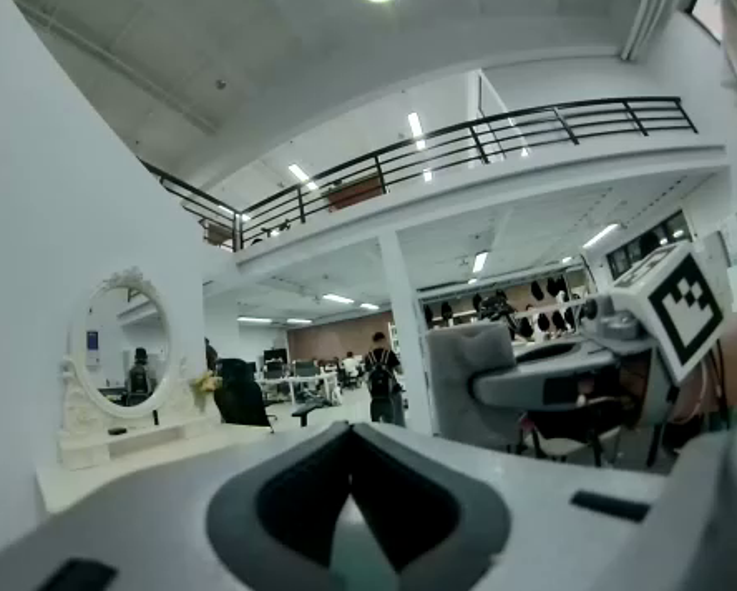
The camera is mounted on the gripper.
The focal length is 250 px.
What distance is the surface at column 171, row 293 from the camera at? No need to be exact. 115 centimetres
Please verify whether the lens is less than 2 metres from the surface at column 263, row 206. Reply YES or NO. NO
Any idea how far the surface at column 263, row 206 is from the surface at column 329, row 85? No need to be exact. 226 centimetres
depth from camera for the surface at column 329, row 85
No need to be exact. 321 centimetres
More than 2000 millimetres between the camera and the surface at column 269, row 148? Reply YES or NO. YES
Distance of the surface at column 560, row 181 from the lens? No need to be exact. 234 centimetres
